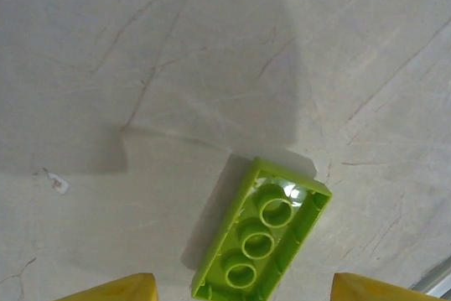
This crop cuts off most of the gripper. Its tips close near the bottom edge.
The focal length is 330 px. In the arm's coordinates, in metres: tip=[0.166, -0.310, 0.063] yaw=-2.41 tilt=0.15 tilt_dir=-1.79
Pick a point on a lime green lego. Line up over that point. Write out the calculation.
Lime green lego: pixel (276, 208)
Where the gripper would land: (230, 224)
Gap right in the image ≈ 0.018 m
Gap up in the image ≈ 0.005 m
Image right, in the arm's axes = (cos(yaw), sin(yaw)) = (cos(-2.41), sin(-2.41)) = (-0.744, -0.668)
Image up, in the arm's axes = (-sin(yaw), cos(yaw)) = (0.668, -0.744)
Move = gap right · image right + gap up · image up = 0.018 · (-0.744, -0.668) + 0.005 · (0.668, -0.744) = (-0.010, -0.016) m
New position = tip + move = (0.166, -0.310) + (-0.010, -0.016) = (0.156, -0.326) m
Distance to move = √((-0.010)² + (-0.016)²) = 0.019 m
Lined up before the move (within 0.02 m)? 0.019 < 0.02, so yes
